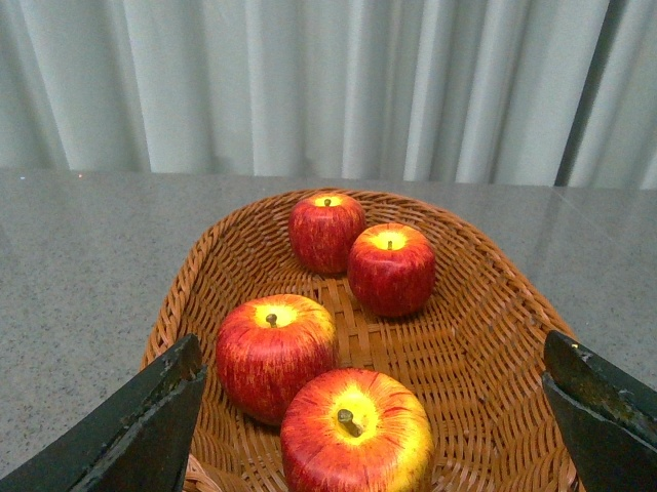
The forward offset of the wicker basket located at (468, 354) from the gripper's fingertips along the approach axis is 0.140 meters.
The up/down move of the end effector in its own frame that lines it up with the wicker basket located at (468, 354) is 0.141 meters down.
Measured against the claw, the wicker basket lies right.
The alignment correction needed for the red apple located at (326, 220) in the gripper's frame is 0.009 meters left and 0.080 meters down.
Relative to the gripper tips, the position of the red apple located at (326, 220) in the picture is higher.
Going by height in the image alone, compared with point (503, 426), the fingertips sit higher.
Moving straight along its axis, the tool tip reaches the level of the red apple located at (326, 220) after 0.235 meters.
